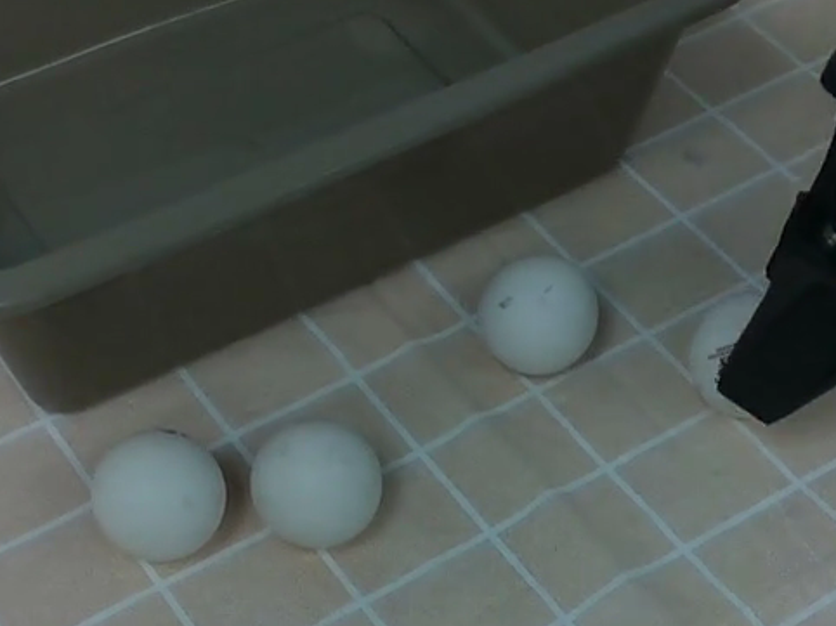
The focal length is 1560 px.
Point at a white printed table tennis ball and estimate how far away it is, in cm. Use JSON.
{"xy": [156, 481], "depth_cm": 45.7}
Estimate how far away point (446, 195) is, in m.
0.533
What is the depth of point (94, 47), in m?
0.627
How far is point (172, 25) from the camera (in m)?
0.638
